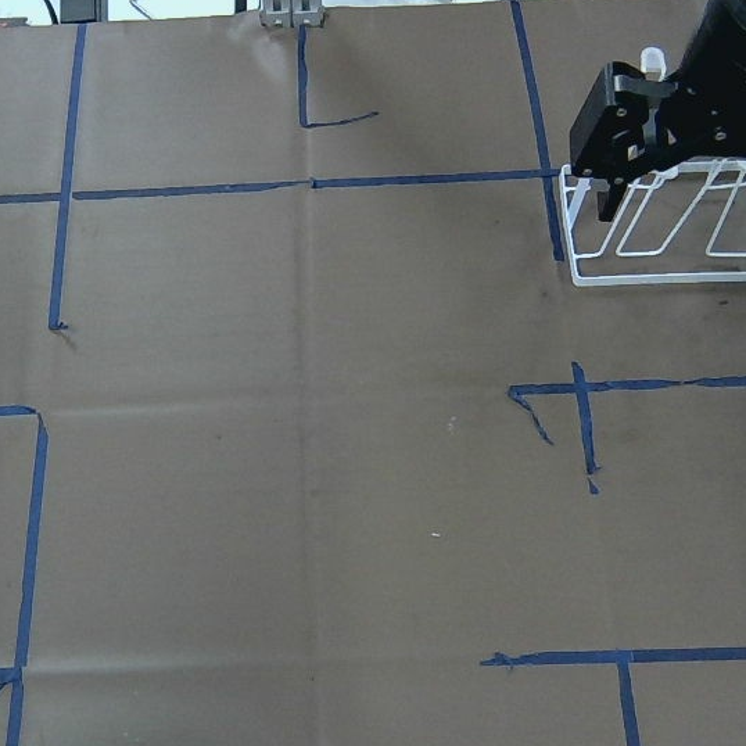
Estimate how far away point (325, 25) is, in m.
1.056
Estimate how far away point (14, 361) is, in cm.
91.6
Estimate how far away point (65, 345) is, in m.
0.921
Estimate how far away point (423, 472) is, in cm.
84.9
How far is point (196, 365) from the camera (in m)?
0.905
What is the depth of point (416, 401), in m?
0.874
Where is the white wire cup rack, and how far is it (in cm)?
(694, 223), 93.7 cm
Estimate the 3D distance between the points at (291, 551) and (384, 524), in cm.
8.3
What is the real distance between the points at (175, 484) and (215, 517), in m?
0.050
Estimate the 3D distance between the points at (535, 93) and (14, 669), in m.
0.760
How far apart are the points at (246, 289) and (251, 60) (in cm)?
28.6
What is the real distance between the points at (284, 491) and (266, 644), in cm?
13.3
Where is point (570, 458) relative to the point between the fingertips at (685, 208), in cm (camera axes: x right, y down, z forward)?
1.8, 15.7, 28.8
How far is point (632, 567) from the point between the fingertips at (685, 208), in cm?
35.4
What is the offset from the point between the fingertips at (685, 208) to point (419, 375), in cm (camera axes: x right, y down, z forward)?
-10.8, 8.3, 33.1
